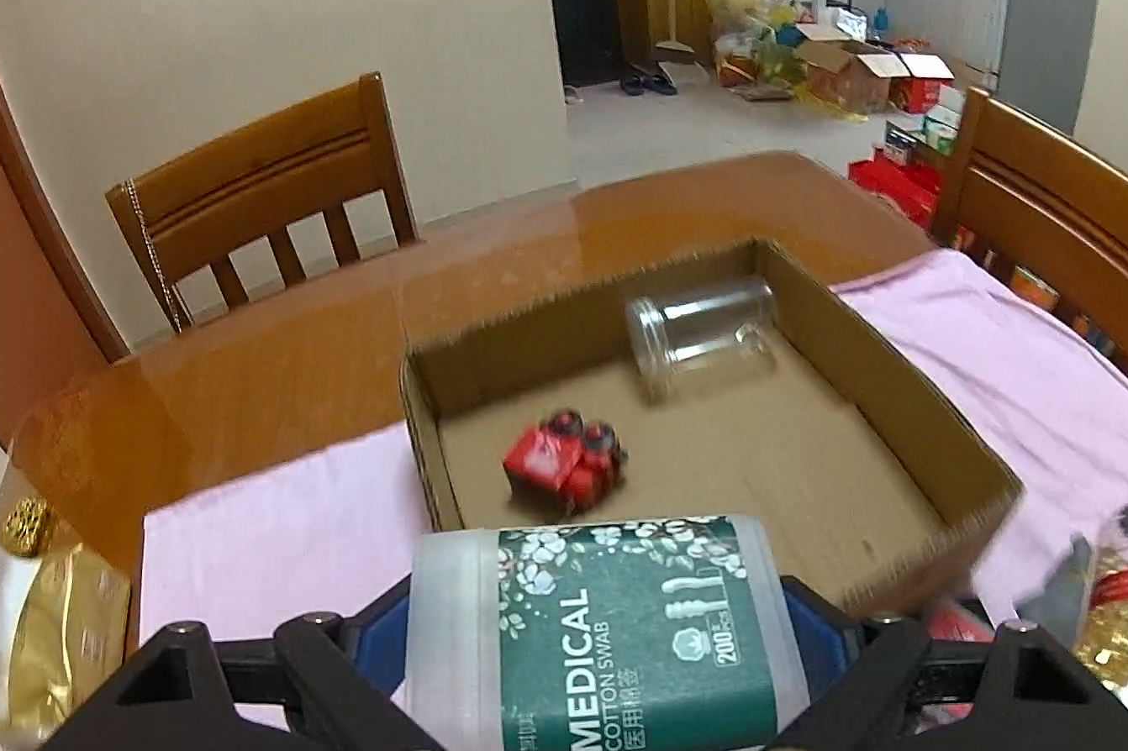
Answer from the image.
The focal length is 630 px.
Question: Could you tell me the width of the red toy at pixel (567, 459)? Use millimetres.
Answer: 59 millimetres

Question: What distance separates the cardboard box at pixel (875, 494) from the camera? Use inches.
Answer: 12.7 inches

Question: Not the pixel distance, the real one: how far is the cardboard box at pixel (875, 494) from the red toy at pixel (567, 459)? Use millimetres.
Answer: 171 millimetres

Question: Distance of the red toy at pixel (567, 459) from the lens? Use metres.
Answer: 0.327 metres

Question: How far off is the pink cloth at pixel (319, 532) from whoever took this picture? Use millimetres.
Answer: 355 millimetres

